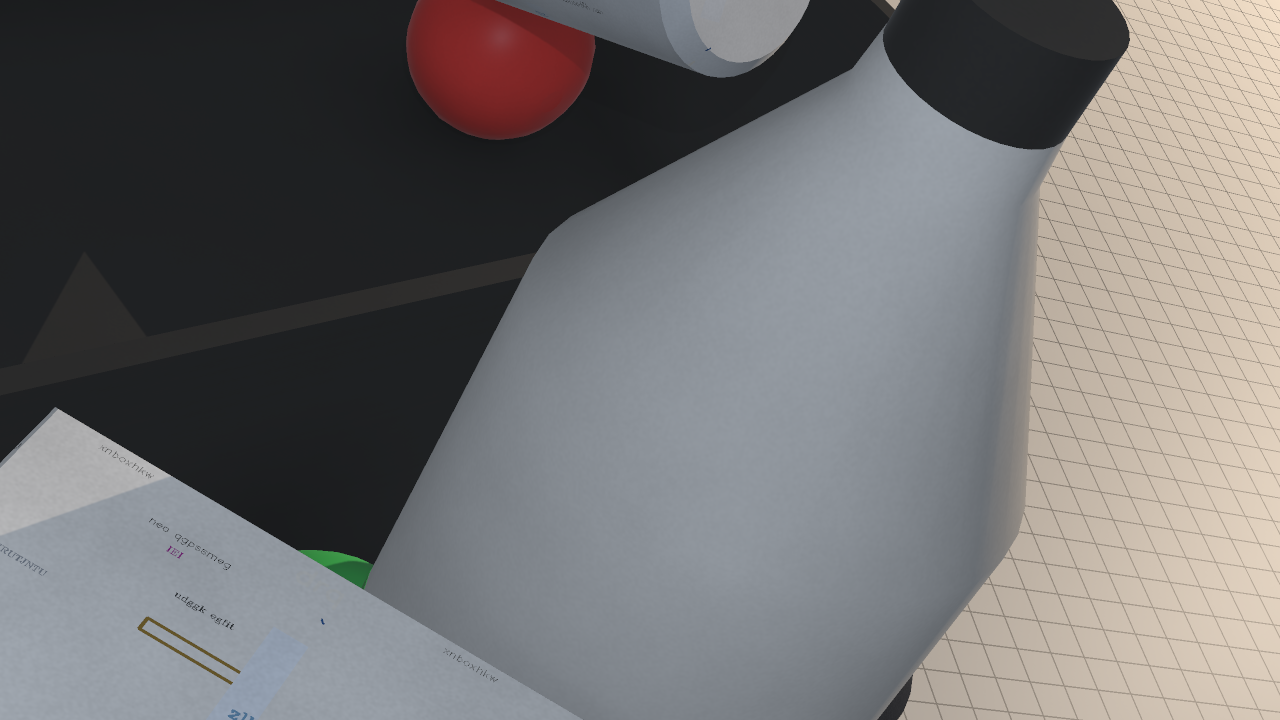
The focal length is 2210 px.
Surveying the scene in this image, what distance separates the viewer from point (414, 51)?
74.6 centimetres

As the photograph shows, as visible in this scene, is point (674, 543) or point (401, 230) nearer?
point (674, 543)

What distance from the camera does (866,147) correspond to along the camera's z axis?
12.10 inches

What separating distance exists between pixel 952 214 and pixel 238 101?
46.6 cm

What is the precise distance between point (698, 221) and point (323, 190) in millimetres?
415

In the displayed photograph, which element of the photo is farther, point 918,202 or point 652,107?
point 652,107

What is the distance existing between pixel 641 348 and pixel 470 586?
0.173 ft

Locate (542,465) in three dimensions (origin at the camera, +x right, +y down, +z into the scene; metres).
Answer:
(-0.014, 0.016, 0.327)

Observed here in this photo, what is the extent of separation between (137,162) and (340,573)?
0.738ft

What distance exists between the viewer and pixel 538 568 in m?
0.332

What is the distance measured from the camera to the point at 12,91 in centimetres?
68.8

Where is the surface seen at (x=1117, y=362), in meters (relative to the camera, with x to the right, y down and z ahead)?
(0.184, 0.001, 0.851)

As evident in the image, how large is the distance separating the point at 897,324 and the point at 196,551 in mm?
107

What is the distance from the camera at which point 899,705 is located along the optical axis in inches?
19.56

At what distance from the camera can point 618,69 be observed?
31.41 inches

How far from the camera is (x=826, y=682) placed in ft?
1.095

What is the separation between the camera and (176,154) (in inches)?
27.54

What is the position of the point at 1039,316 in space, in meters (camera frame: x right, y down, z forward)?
(0.154, -0.017, 0.851)

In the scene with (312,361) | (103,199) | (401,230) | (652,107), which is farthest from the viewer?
(652,107)

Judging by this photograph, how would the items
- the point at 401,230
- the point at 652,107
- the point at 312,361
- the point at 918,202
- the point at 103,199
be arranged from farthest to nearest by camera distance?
1. the point at 652,107
2. the point at 401,230
3. the point at 103,199
4. the point at 312,361
5. the point at 918,202

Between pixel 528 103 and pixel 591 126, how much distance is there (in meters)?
0.069

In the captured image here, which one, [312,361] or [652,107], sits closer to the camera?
[312,361]

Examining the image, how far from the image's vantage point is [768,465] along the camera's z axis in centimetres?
31.2
